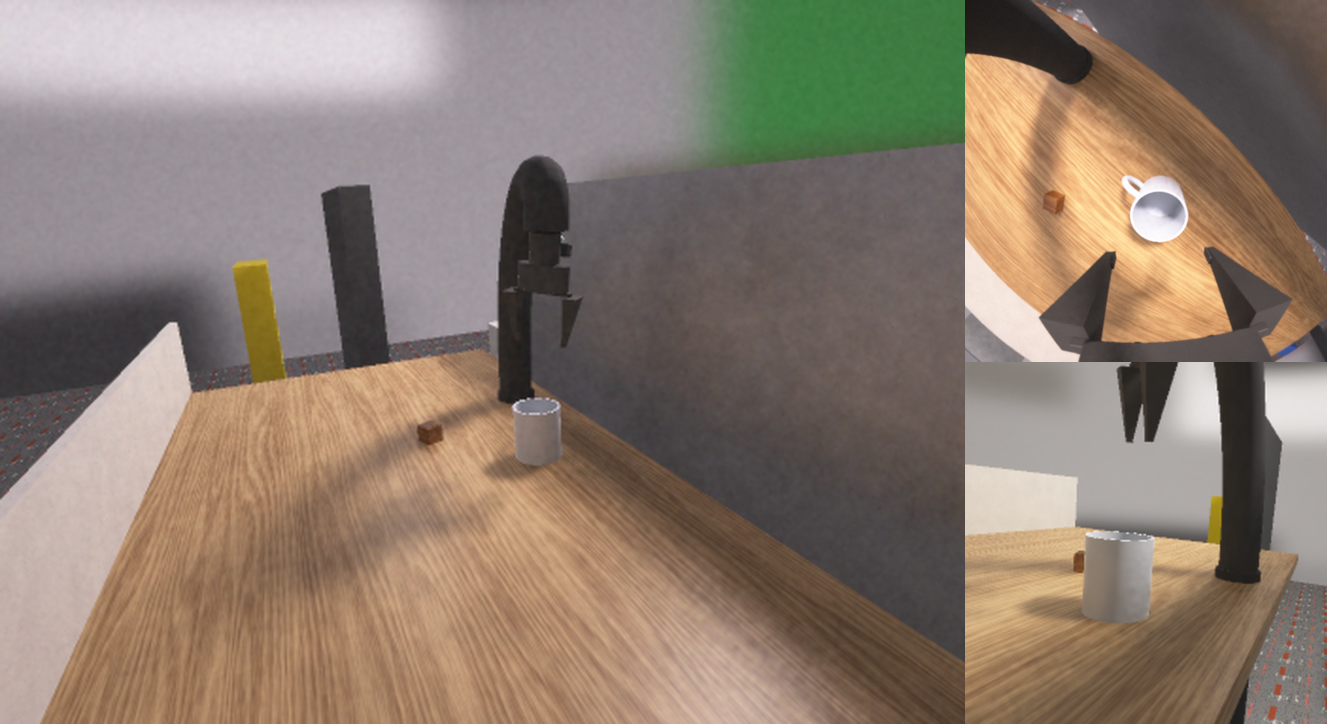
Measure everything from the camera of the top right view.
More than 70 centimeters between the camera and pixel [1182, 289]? Nope
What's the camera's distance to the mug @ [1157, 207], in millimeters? 375 millimeters
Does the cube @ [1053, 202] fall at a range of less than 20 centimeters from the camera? Nope
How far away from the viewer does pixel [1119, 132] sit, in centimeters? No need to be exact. 35 centimeters
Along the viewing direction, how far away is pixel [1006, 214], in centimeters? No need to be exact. 43 centimeters
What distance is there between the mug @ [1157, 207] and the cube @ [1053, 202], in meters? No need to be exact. 0.22 meters
